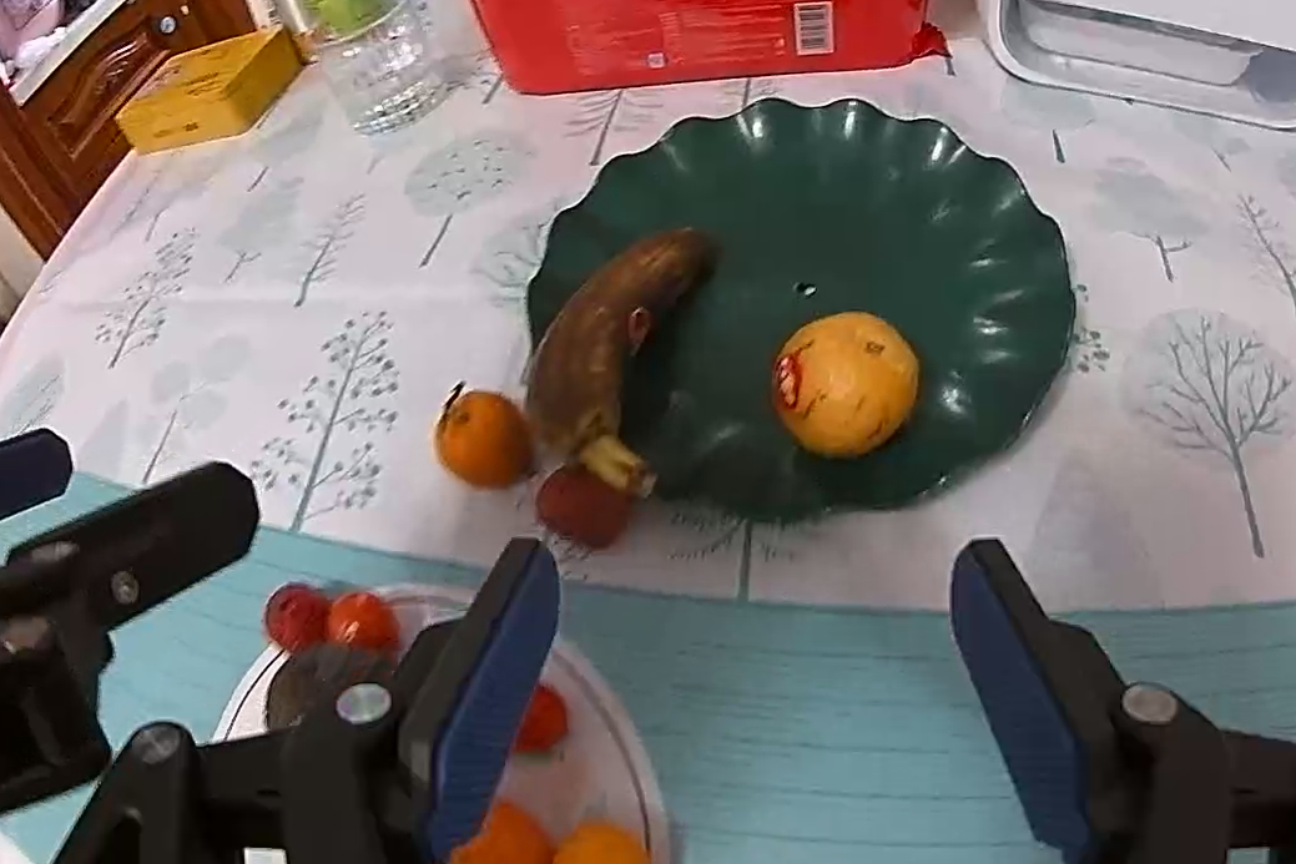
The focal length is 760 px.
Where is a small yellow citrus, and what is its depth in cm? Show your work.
Location: (845, 374)
Edge pixels: (792, 435), (896, 332)
Size in pixels = sqrt((896 - 792)^2 + (435 - 332)^2) = 146 px
True size ≈ 5.3 cm
Distance from the camera = focal length * true size / size in pixels = 760 * 5.3 / 146 = 27.6 cm
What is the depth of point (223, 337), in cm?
38.0
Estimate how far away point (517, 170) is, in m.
0.44
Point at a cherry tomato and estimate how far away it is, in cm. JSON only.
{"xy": [359, 622], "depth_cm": 25.1}
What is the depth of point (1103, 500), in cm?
27.8
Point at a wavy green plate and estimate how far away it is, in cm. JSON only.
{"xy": [845, 206], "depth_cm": 37.9}
